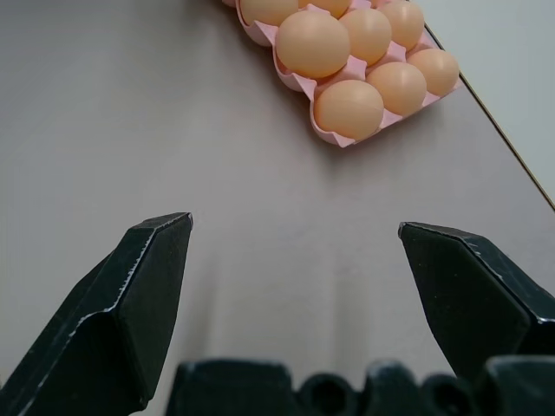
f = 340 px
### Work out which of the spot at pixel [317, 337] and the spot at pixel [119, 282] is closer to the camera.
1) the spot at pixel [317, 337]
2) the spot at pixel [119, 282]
2) the spot at pixel [119, 282]

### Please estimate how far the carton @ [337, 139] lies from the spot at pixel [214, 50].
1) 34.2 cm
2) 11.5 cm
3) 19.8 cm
2) 11.5 cm

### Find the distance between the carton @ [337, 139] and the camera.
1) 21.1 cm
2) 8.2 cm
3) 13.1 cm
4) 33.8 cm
1) 21.1 cm

